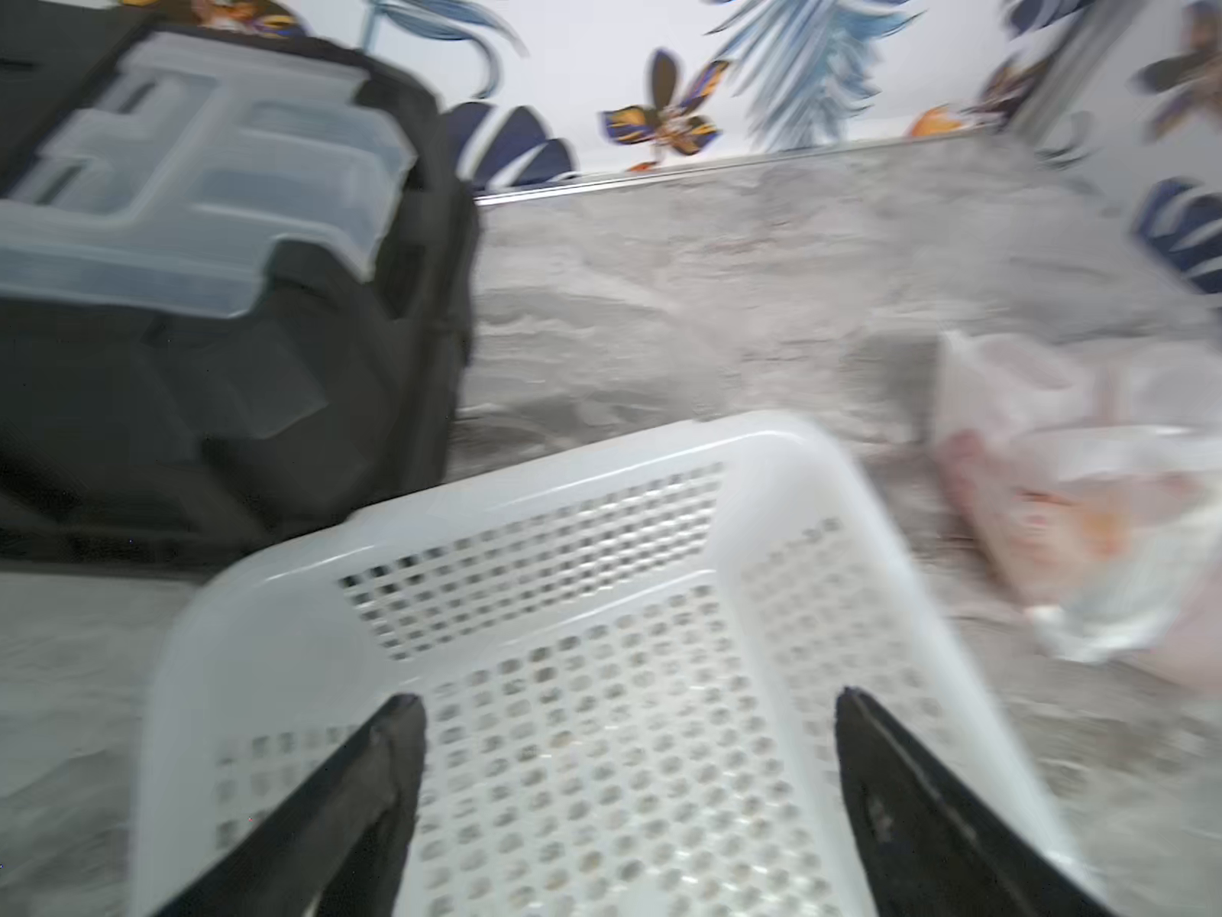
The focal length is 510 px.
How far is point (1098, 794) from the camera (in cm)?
28.6
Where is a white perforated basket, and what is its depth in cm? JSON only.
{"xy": [630, 606], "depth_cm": 28.8}
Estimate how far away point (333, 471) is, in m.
0.172
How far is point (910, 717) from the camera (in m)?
0.205
